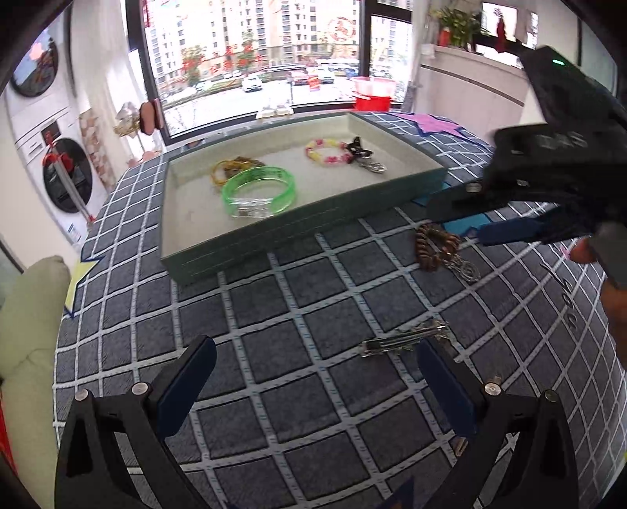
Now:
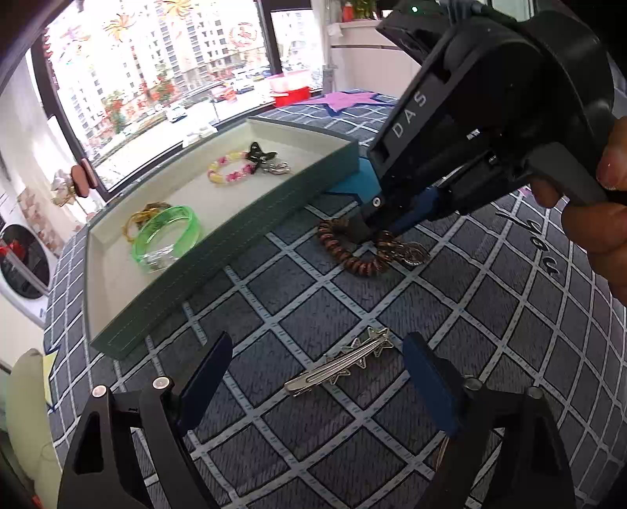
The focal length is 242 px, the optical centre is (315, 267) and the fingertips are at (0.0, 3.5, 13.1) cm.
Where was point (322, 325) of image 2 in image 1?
[396, 305]
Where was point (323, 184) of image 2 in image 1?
[412, 193]
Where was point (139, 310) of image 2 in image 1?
[222, 246]
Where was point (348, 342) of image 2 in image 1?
[415, 324]
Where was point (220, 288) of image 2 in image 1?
[310, 250]
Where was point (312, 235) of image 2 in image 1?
[398, 232]
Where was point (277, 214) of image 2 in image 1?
[370, 206]
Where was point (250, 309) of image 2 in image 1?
[336, 275]
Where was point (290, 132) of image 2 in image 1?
[386, 138]
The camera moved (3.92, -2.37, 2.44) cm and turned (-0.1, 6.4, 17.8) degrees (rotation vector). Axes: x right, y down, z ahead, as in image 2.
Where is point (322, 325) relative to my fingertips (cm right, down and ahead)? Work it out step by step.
Same point in image 1: (396, 305)
Lens distortion: too large to triangulate
Estimated depth ≈ 13.9 cm
Right of the camera = (x - centre x) × depth / focal length = (322 - 315) × 13.9 / 242 = 0.4 cm
Down from the camera = (y - centre y) × depth / focal length = (325 - 267) × 13.9 / 242 = 3.3 cm
Offset = (right, down, depth) - fingertips = (0.4, 3.3, 13.9) - (0.0, 3.5, 13.1) = (0.4, -0.2, 0.8) cm
Between the fingers? maybe
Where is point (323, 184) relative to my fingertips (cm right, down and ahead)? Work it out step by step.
Same point in image 1: (412, 193)
Lens distortion: too large to triangulate
Estimated depth ≈ 20.6 cm
Right of the camera ≈ 0.7 cm
Down from the camera ≈ -7.4 cm
Offset = (right, down, depth) - fingertips = (0.7, -7.4, 20.6) - (0.0, 3.5, 13.1) = (0.7, -10.9, 7.5) cm
Between the fingers? no
